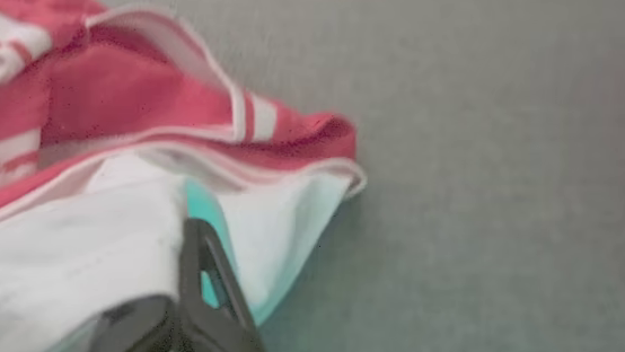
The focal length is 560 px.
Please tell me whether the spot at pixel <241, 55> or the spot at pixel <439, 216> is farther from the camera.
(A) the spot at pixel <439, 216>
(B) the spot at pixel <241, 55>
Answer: B
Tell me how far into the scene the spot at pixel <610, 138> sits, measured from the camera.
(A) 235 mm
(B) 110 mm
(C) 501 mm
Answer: A
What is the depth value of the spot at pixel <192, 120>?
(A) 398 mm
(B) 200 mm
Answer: B
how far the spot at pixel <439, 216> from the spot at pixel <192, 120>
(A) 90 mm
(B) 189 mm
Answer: A
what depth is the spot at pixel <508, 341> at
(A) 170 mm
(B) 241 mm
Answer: A
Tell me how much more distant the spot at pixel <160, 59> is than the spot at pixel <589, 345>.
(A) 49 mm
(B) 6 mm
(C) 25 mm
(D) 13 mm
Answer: A
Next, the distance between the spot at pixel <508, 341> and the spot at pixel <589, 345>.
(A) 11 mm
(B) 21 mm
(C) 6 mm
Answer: B
